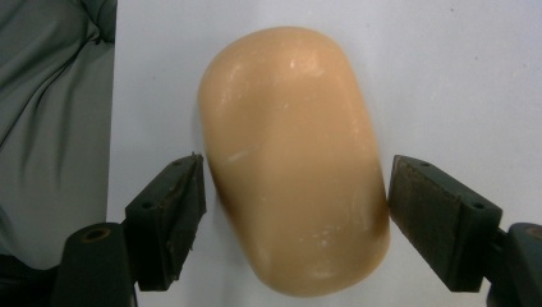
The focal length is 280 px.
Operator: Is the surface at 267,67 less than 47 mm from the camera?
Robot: no
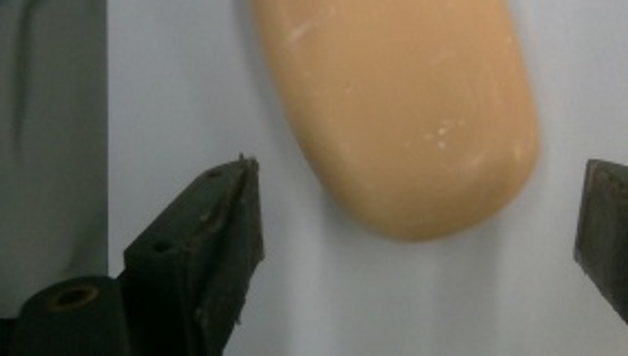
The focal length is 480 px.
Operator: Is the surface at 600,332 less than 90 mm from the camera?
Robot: no
